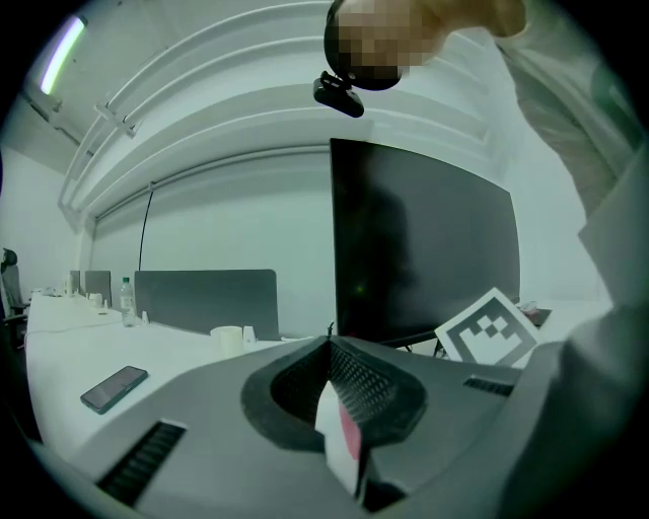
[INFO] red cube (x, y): red cube not visible
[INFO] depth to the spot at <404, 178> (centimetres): 24.1
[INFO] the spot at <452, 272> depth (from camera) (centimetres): 25.5
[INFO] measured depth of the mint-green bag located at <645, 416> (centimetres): not in this picture
